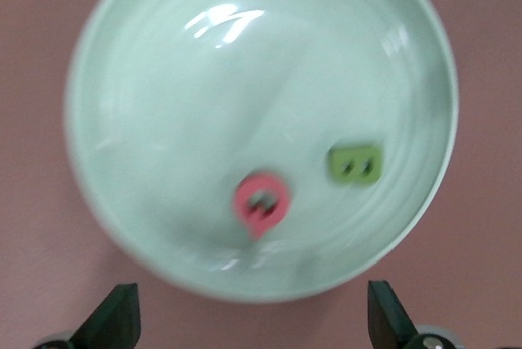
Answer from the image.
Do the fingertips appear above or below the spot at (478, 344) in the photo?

above

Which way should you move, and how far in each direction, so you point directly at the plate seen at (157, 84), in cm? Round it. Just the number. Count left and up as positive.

[5, 9]

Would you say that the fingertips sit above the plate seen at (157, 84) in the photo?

no

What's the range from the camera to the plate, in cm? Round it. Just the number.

21

